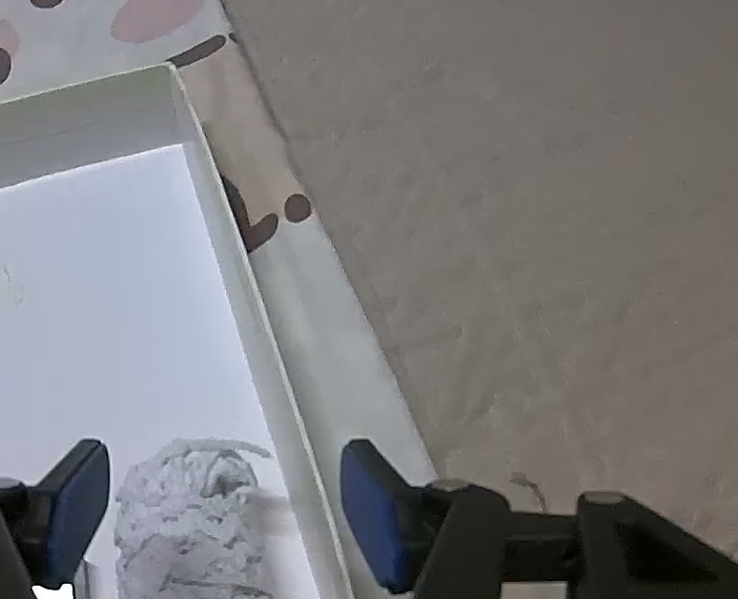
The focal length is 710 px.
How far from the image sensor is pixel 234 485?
0.215m

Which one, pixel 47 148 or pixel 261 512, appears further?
pixel 47 148

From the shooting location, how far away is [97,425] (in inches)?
10.20

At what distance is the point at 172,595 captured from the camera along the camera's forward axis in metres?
0.187

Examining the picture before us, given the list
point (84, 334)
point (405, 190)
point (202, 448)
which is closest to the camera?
point (202, 448)

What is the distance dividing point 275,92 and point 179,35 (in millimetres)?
65

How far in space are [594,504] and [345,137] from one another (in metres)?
0.311

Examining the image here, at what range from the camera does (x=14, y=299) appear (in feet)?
0.944

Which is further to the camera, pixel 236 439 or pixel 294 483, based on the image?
pixel 236 439

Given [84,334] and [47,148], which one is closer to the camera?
[84,334]

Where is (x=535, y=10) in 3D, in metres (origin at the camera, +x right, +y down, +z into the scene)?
(0.125, -0.201, 0.468)

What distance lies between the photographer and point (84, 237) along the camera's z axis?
1.022 ft

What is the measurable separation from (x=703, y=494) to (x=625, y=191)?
0.171 m

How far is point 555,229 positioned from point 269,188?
146 mm

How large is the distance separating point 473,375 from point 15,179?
24.2 cm

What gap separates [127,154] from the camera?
342mm

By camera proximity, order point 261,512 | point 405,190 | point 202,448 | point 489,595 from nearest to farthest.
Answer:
point 489,595 < point 202,448 < point 261,512 < point 405,190

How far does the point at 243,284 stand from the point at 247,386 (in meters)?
0.044

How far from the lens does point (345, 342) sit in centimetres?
27.5

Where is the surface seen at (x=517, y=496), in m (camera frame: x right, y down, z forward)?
(0.061, 0.077, 0.272)

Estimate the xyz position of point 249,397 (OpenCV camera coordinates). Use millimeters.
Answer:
(-46, 38, 273)

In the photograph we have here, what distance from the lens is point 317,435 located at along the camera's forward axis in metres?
0.252

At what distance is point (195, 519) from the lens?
0.201 meters
